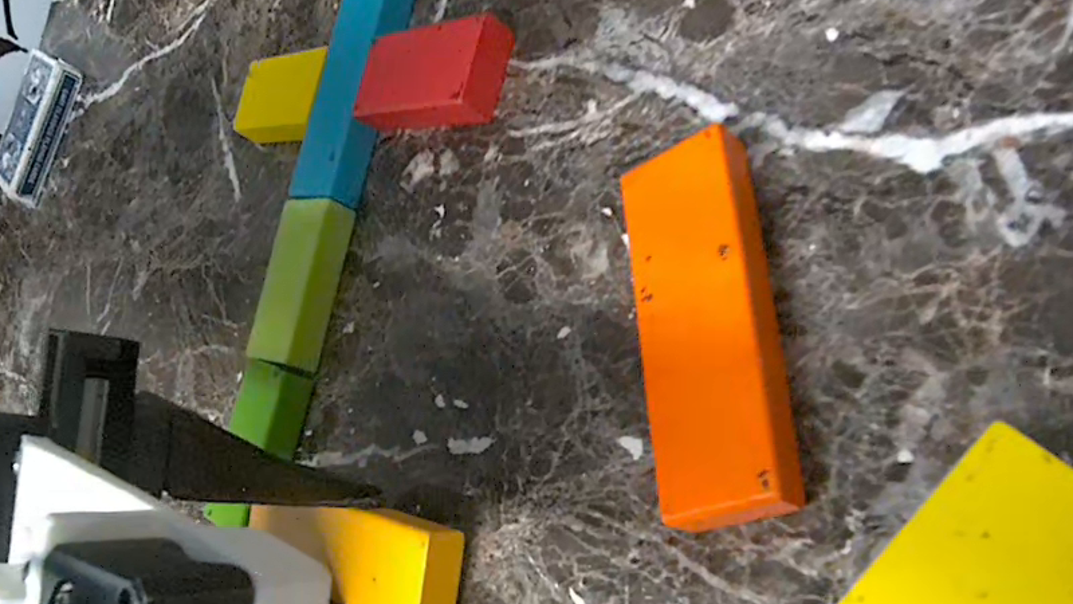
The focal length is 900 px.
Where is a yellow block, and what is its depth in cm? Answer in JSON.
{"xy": [1024, 549], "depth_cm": 15.6}
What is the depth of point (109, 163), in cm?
54.0
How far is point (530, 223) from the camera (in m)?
0.279
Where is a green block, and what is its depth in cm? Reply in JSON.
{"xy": [309, 253], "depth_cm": 33.7}
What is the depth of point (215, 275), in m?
0.417
